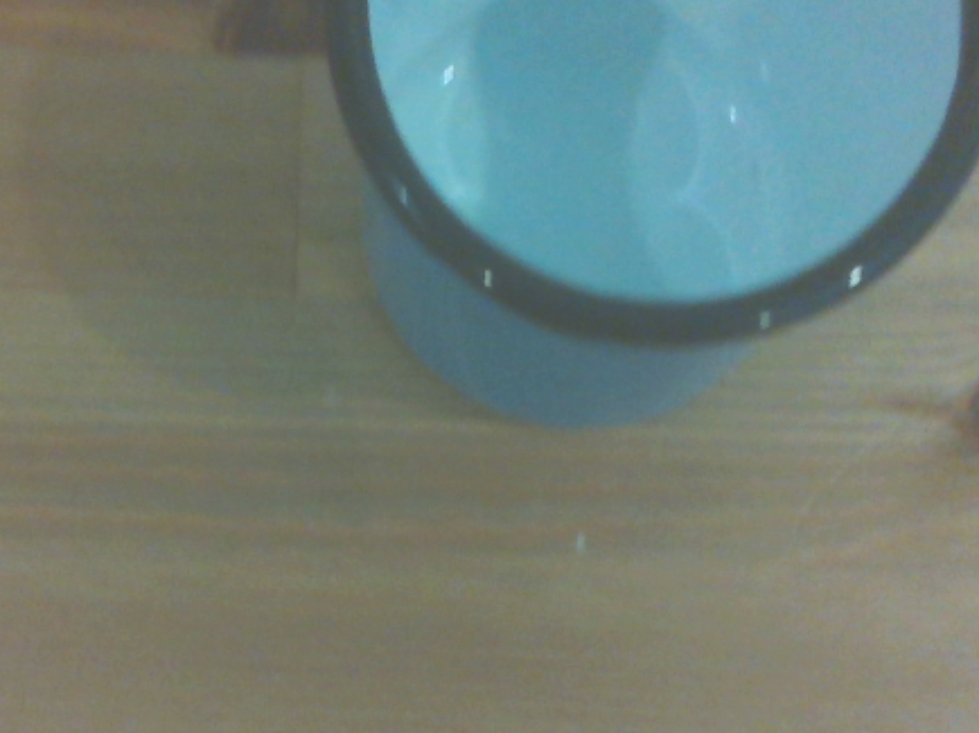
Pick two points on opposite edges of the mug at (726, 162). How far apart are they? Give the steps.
Real size ≈ 7.9 cm
Opposite edges: (362, 162), (975, 162)
Size in pixels = 975 − 362 = 613 px
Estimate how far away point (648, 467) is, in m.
0.252
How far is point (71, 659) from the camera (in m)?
0.250
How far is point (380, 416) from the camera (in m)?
0.255
